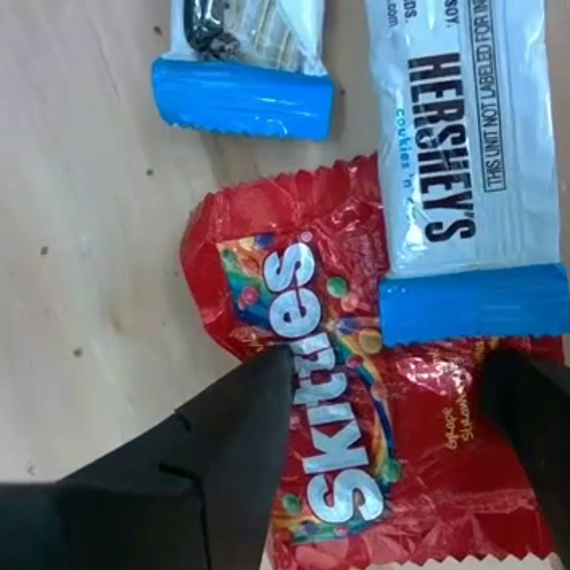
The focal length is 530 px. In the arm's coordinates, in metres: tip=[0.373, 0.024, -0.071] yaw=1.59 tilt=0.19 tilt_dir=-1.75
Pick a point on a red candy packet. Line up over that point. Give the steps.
Red candy packet: at (403, 491)
Going straight down, the gripper lands at: (413, 374)
Gap right in the picture ≈ 0.000 m
Gap up in the picture ≈ -0.023 m
Picture right, in the arm's axes = (cos(yaw), sin(yaw)) = (cos(1.59), sin(1.59)) = (-0.019, 1.000)
Picture up, in the arm's axes = (-sin(yaw), cos(yaw)) = (-1.000, -0.019)
Move = gap right * picture right + gap up * picture up = 0.000 * (-0.019, 1.000) + (-0.023) * (-1.000, -0.019) = (0.023, 0.000) m
Target = tip + move = (0.373, 0.024) + (0.023, 0.000) = (0.396, 0.024) m
Length of the move = sqrt(0.023^2 + 0.000^2) = 0.023 m
Lined up before moving (within 0.02 m)? 0.023 >= 0.02, so no
